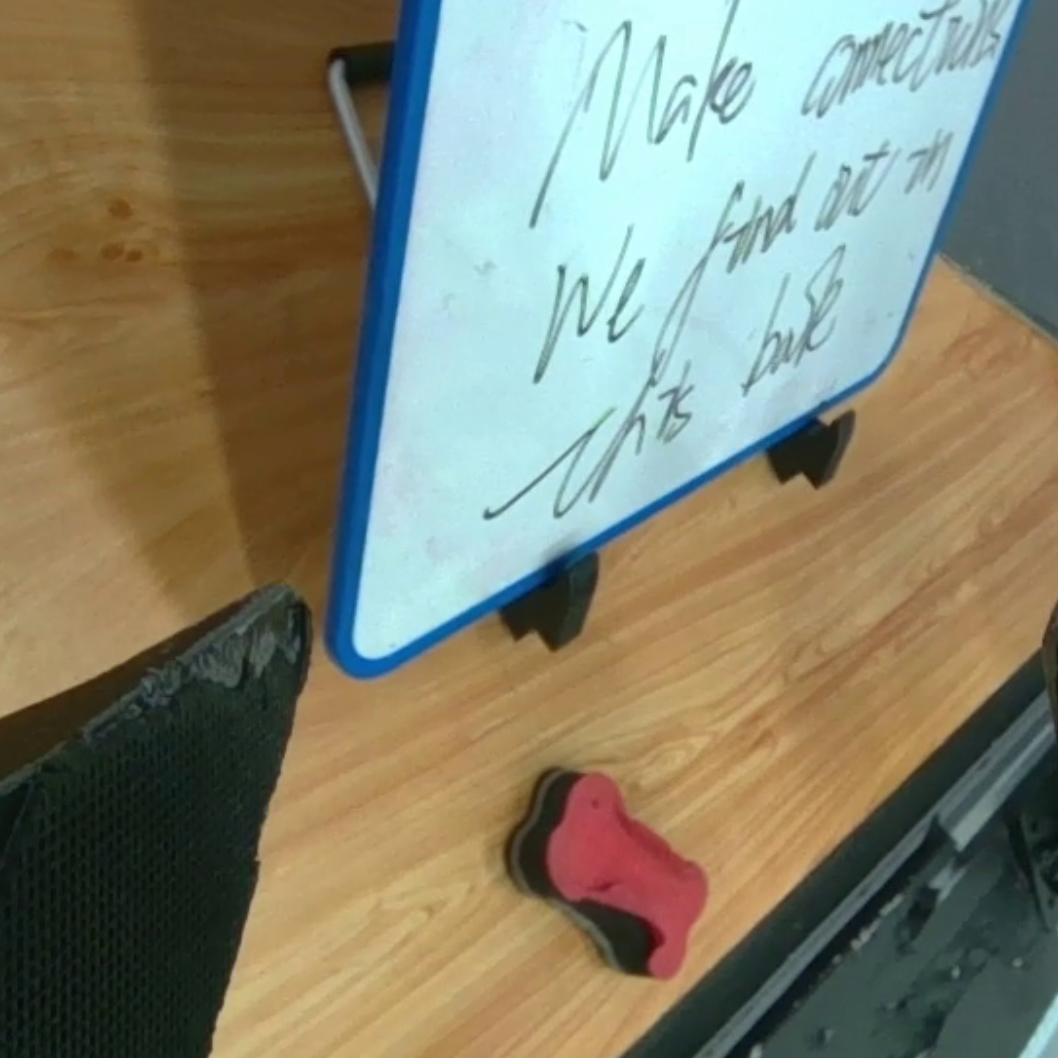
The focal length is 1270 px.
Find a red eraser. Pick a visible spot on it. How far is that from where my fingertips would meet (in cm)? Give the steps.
Where the fingertips would meet: pixel (669, 617), depth ≈ 14.9 cm
Red eraser: pixel (593, 860), depth ≈ 37.3 cm
Ahead = object depth - fingertip depth = 37.3 - 14.9 = 22.4 cm
Right of the fingertips ≈ -2.4 cm
Down from the fingertips ≈ 10.0 cm
Straight-line distance = sqrt(ahead^2 + right^2 + down^2) = sqrt(22.4^2 + (-2.4)^2 + 10.0^2) = 24.6 cm
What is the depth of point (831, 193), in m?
0.390
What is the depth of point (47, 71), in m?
0.291
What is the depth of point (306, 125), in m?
0.344
